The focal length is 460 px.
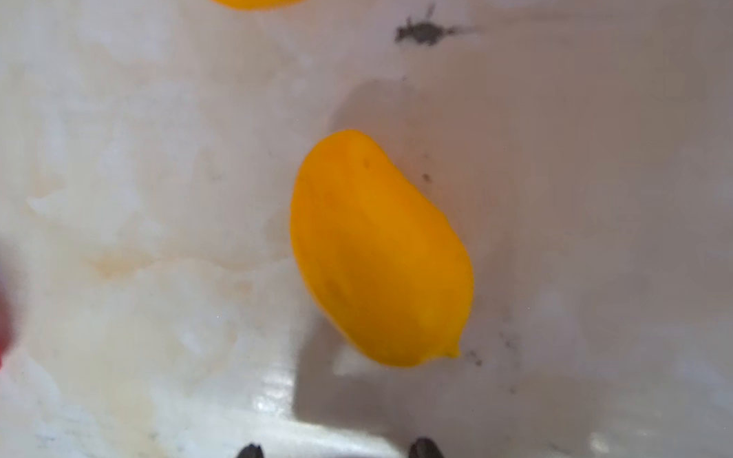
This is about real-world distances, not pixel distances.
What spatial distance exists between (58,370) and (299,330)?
0.230 feet

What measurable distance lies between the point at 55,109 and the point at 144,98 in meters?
0.024

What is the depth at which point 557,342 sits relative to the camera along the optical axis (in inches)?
3.55

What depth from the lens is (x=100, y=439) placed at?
12.1 cm

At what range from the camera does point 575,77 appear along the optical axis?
0.079 m

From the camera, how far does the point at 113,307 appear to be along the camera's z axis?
0.361 ft

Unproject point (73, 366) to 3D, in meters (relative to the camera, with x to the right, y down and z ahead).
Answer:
(-0.076, 0.033, 0.117)

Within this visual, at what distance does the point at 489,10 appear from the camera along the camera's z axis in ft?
0.260

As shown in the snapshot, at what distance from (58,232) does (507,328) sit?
10.5cm

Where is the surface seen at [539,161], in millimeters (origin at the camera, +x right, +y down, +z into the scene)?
(30, -11, 83)

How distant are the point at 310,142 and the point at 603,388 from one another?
0.231ft

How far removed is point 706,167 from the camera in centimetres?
7.9

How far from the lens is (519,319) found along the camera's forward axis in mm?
91

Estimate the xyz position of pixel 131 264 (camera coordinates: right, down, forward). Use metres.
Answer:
(-0.056, 0.007, 0.106)

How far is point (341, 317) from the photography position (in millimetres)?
79

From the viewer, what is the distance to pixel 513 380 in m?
0.094

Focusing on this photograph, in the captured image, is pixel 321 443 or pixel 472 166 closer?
pixel 472 166

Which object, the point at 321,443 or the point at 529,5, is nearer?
the point at 529,5

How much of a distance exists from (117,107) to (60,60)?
1.7cm

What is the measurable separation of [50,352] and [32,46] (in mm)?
71

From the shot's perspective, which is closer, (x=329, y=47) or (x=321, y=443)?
(x=329, y=47)
